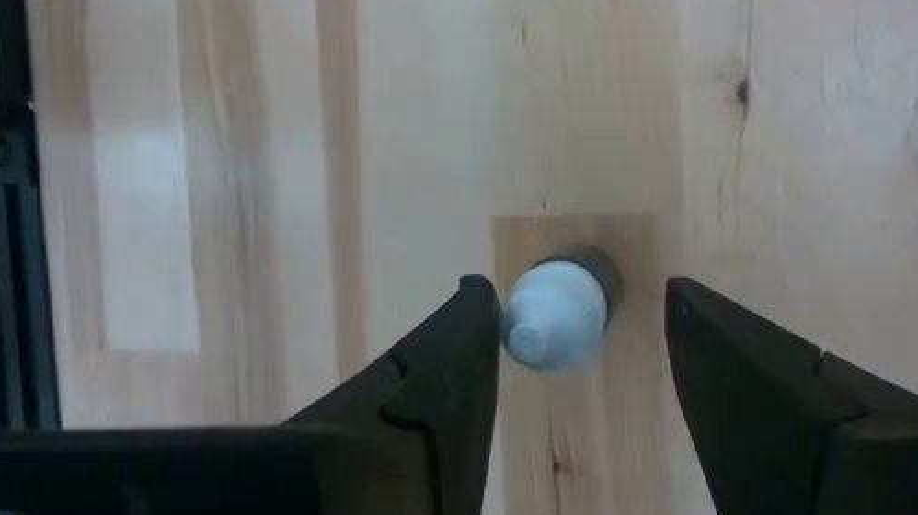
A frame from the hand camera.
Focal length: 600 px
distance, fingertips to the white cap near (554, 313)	21 millimetres
